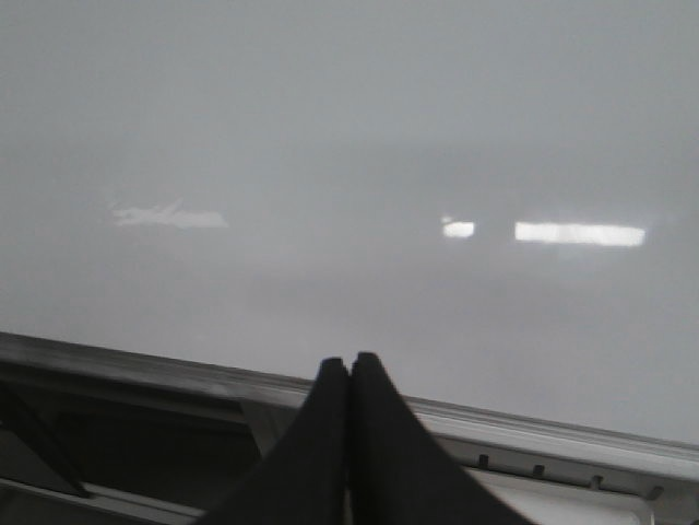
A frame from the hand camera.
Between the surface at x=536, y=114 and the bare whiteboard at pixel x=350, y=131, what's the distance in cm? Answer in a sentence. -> I'd say 9.7 centimeters.
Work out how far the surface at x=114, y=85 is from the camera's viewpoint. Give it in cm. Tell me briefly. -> About 33.3 centimeters from the camera.
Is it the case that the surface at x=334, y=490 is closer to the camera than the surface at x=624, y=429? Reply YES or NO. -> YES.
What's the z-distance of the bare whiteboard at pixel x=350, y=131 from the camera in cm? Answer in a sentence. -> The bare whiteboard at pixel x=350, y=131 sits about 29.5 centimeters away.
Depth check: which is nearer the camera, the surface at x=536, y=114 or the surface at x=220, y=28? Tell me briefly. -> Going with the surface at x=536, y=114.
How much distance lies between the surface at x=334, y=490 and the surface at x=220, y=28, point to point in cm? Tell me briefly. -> 30.0 centimeters
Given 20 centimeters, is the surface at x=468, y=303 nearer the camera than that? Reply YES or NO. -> NO.
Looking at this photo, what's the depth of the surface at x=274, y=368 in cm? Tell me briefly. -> Maybe 32.8 centimeters.
